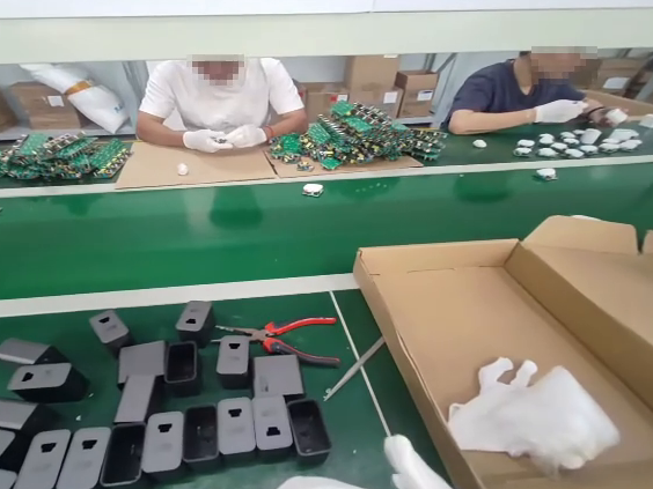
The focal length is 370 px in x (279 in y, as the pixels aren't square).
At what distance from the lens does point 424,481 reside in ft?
0.642

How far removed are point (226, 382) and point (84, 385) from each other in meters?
0.162

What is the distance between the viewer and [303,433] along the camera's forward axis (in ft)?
1.272

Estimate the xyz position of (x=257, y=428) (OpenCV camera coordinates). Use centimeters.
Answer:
(-6.4, 22.1, 33.4)

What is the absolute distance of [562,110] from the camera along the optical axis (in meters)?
1.207

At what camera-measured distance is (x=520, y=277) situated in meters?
0.600

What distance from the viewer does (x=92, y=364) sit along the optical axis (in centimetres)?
41.7

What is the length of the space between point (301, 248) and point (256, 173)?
64.7 centimetres

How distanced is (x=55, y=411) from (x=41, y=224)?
0.751 metres

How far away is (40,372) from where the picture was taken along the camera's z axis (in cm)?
35.2

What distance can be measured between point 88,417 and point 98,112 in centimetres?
316.7

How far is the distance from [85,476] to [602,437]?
17.53 inches

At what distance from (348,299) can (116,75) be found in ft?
10.258

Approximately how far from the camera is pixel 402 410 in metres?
0.426

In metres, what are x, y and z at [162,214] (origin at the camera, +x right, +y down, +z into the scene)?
(-0.512, -0.124, 1.079)

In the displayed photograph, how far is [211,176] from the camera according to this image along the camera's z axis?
86.9cm

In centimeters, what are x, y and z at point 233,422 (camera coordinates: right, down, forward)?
(-8.7, 21.7, 33.6)

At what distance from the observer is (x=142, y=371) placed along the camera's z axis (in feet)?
1.205
